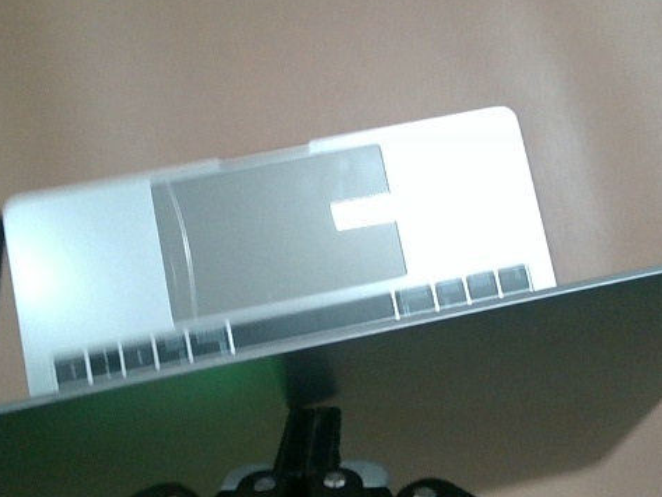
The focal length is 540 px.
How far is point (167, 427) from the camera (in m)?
0.15
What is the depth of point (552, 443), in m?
0.28
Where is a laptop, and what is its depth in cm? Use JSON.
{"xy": [321, 242], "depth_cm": 31.2}
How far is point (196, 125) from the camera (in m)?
0.32
